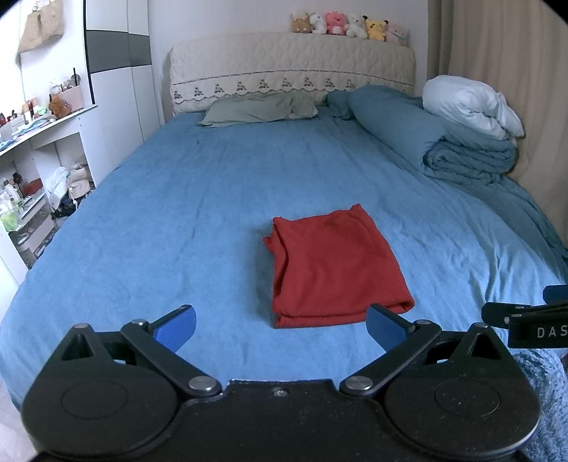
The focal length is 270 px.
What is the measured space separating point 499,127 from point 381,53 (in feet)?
4.35

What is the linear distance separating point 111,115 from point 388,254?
140.4 cm

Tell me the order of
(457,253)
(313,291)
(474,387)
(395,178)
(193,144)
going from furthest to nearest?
(193,144)
(395,178)
(457,253)
(313,291)
(474,387)

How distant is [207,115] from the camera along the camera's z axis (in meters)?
1.36

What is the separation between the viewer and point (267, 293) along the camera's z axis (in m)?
0.41

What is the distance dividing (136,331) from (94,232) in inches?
25.12

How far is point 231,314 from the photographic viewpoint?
380 mm

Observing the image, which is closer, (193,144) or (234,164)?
(234,164)

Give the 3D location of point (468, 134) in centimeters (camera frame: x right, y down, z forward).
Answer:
(61.3, -35.0, 68.3)

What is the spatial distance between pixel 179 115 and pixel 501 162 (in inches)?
73.00

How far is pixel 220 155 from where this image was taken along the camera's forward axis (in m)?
0.95

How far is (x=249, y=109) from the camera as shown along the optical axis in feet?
4.45

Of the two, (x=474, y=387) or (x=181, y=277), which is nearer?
(x=474, y=387)

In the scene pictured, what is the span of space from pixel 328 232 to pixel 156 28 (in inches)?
81.44

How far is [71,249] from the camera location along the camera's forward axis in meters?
0.49

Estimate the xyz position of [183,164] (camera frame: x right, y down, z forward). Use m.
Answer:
(-0.368, -0.274, 0.903)

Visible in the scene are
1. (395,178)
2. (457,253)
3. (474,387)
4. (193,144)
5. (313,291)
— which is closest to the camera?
(474,387)

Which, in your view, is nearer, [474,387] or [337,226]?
[474,387]

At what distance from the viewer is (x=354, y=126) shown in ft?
4.13

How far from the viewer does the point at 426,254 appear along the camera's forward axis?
0.48m

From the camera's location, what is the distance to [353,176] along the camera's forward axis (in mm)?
780

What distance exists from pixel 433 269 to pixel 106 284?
0.61 m

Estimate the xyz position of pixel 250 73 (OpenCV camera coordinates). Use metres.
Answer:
(-0.233, -1.141, 1.576)
